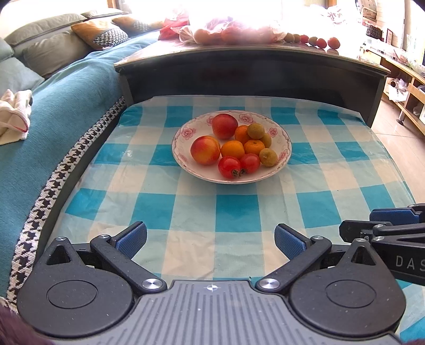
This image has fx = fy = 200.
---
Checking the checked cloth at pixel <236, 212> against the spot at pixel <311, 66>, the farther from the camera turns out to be the spot at pixel <311, 66>.
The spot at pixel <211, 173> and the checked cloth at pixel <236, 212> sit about 6.9 cm from each other.
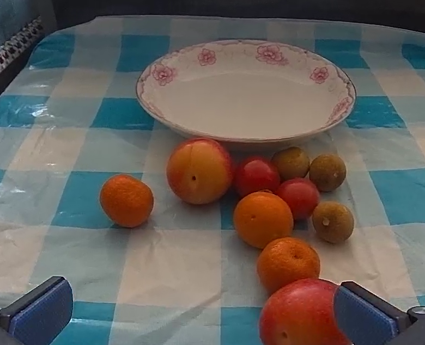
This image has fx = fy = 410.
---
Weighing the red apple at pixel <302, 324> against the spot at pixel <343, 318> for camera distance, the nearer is the spot at pixel <343, 318>.
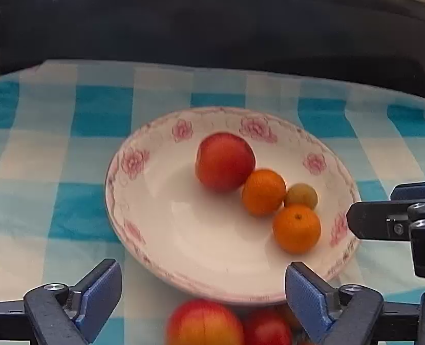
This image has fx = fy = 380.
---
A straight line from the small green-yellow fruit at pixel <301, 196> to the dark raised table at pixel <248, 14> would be 17.9 cm long.
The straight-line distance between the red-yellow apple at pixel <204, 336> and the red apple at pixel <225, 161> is 13.2 cm.
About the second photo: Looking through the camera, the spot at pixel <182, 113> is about 34.9 cm away.
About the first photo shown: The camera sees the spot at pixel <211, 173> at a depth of 28.5 cm.
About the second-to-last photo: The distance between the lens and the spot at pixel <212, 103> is 36.5 cm.
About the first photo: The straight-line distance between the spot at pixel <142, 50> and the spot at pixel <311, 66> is 43.5 cm.
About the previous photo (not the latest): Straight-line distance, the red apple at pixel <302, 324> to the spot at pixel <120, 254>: 12.3 cm.
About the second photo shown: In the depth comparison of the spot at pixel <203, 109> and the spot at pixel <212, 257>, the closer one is the spot at pixel <212, 257>.
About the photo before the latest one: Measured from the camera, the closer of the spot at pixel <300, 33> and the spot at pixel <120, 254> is the spot at pixel <120, 254>.
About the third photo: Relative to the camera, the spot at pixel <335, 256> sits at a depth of 24.2 cm.
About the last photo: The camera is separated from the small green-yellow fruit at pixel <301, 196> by 27.8 cm.
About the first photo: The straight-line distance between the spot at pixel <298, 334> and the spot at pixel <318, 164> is 30.9 cm.
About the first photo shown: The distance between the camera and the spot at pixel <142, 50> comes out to 44.2 cm.
